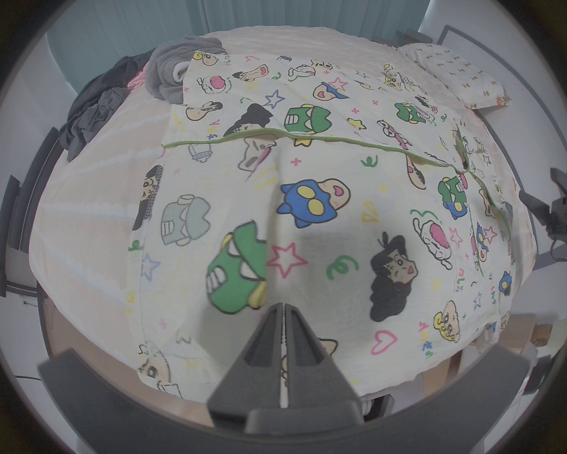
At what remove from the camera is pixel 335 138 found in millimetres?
122

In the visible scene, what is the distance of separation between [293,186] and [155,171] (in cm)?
14.0

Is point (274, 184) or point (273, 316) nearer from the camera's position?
point (273, 316)

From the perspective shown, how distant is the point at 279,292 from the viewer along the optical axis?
9.4cm

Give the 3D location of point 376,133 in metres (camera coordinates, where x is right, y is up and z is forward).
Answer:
(0.099, 0.099, 0.130)

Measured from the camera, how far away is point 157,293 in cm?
9.1

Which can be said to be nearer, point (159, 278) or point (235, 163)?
point (159, 278)

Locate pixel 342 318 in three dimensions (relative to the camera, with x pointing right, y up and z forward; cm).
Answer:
(4.0, -6.1, 8.8)

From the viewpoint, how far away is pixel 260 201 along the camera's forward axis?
0.346 feet

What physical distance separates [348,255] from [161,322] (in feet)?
0.48

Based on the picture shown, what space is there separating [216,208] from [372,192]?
12.8 cm

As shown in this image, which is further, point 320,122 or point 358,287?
point 320,122

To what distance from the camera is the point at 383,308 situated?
89 millimetres

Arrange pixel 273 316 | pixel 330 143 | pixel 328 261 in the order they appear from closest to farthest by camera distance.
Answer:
1. pixel 273 316
2. pixel 328 261
3. pixel 330 143

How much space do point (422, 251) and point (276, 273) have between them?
12.4 cm

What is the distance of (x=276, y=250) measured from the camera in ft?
0.34

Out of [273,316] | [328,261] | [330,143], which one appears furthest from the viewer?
[330,143]

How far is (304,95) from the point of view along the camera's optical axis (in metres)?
0.15

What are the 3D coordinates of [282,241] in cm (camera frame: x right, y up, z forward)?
(0.0, -1.0, 10.5)

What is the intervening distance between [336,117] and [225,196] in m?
0.13

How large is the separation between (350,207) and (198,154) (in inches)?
5.76

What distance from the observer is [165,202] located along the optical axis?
11.4cm

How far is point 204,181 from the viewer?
120 mm
